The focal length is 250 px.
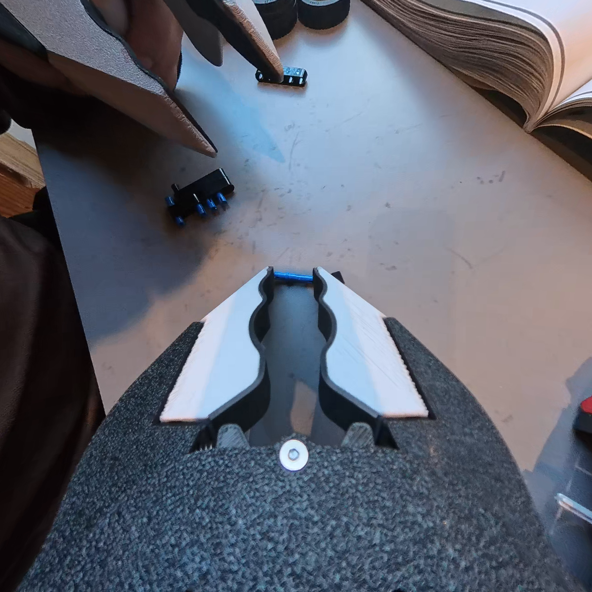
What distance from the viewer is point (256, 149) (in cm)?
18.1

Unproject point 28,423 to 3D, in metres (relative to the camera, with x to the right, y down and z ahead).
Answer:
(-0.203, 0.097, 0.189)

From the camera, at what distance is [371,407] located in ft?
0.213

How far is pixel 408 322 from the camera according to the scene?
14.3cm

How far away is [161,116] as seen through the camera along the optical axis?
0.100m

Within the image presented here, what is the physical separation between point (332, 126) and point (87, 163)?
0.190 metres

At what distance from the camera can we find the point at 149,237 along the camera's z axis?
172 mm

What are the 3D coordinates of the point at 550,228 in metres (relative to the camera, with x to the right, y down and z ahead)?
(0.151, -0.040, 0.147)

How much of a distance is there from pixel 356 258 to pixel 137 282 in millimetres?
145

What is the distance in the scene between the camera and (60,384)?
0.212m

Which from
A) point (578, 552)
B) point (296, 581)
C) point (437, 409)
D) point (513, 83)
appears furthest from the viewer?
point (513, 83)

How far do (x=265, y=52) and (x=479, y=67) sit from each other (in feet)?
0.511

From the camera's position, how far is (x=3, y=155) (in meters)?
0.624

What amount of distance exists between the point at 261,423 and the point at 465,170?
0.201m

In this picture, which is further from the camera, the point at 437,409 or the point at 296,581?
the point at 437,409

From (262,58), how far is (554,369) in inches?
8.02

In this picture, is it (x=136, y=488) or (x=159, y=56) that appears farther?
(x=159, y=56)

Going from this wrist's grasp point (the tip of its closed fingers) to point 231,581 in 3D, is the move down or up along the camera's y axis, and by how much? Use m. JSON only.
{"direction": "down", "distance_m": 0.057}

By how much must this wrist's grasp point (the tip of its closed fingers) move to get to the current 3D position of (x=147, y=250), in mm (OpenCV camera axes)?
(-101, -17, 17)

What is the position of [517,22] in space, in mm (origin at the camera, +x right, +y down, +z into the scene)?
(123, -152, 138)

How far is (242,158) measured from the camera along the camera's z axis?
0.180m

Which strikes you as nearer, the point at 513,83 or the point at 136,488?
the point at 136,488

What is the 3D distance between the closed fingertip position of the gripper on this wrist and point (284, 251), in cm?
1.8

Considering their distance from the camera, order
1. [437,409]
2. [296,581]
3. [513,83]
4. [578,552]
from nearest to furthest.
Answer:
1. [296,581]
2. [437,409]
3. [578,552]
4. [513,83]

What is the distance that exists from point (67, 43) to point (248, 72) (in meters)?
0.145

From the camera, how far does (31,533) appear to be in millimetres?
192

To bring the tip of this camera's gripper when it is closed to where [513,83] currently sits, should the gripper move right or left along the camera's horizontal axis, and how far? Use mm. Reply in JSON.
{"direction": "right", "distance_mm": 135}
